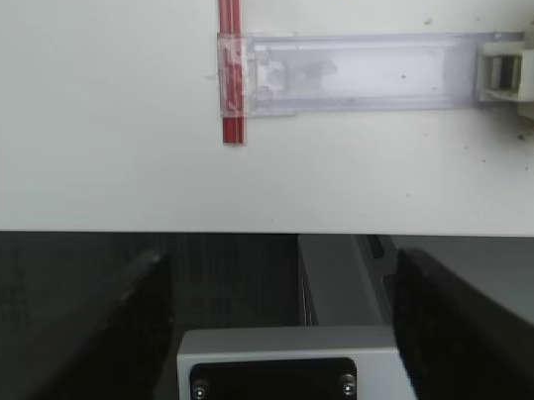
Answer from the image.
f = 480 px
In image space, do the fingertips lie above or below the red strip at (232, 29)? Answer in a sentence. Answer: In the frame, the fingertips are below the red strip at (232, 29).
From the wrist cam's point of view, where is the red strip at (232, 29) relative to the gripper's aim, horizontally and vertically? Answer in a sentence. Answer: The in-plane displacement between the gripper axis and the red strip at (232, 29) amounts to 2.3 cm left and 4.9 cm up.
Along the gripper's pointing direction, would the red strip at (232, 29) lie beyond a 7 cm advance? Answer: Yes.
